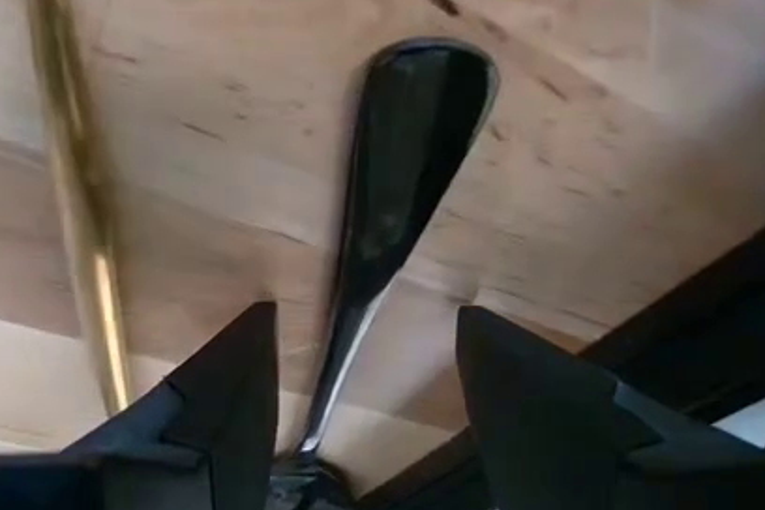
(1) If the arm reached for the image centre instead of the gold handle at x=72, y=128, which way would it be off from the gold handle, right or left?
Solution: right
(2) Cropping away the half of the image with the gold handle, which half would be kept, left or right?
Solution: right
